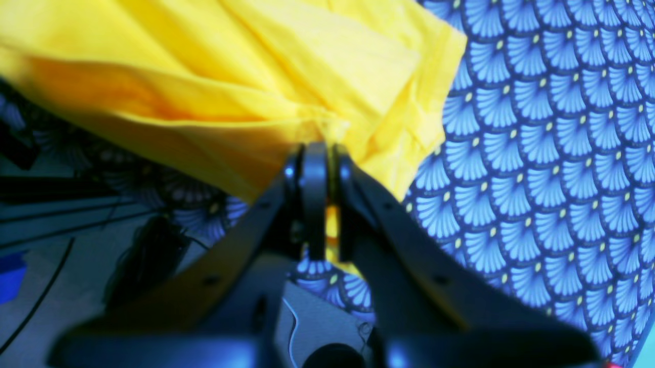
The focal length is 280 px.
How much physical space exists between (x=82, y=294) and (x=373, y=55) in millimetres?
1045

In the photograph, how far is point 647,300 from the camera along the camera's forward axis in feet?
0.624

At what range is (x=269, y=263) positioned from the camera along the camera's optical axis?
75mm

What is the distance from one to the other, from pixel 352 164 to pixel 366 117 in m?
0.041

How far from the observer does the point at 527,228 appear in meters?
0.177

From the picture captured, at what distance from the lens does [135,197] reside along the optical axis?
0.466ft

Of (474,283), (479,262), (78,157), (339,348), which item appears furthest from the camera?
(339,348)

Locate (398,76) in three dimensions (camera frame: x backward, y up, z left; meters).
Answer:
(-0.138, 0.053, -0.035)

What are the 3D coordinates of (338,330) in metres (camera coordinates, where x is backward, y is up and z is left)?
(-0.910, -0.475, -0.034)

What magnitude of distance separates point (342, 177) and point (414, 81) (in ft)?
0.289

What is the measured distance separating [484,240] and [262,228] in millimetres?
153

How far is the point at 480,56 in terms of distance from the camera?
0.171m

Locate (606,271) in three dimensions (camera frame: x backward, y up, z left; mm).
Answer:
(-184, -58, -186)

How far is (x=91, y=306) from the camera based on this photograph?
0.793 meters

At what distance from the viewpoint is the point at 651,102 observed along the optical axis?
0.189m

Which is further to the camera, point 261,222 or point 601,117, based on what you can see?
point 601,117

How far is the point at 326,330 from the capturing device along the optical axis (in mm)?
904

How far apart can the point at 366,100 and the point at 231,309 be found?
0.107m

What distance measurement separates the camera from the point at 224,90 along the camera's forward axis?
0.122 metres

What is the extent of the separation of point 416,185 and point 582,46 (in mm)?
147

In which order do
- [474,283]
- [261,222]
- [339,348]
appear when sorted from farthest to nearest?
[339,348] > [261,222] > [474,283]

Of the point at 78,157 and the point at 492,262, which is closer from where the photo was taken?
the point at 78,157

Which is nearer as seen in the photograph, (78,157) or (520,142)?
(78,157)
